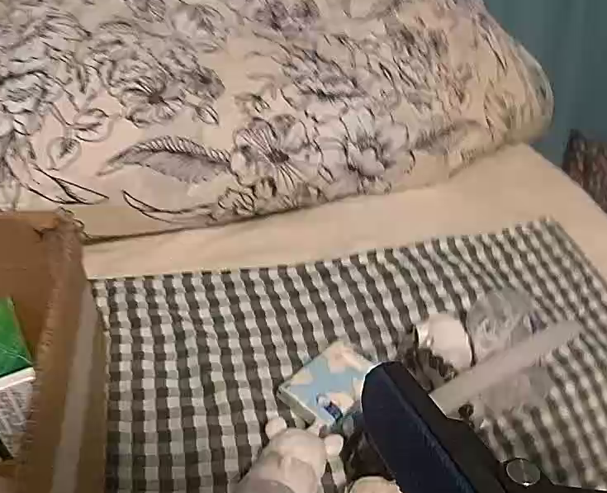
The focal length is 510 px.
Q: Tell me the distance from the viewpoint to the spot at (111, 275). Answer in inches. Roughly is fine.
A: 19 in.
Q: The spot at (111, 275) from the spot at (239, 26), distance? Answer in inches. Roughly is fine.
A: 15 in.
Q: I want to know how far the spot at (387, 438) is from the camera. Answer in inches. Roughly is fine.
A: 4 in.
